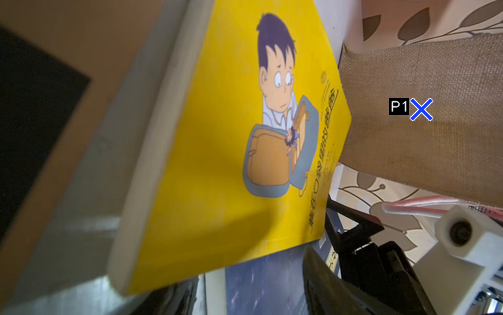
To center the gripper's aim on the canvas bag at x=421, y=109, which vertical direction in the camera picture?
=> Camera frame says up.
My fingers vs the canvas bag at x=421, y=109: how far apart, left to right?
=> 23.1 cm right or so.
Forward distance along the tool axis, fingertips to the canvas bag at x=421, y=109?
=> Approx. 17.5 cm.
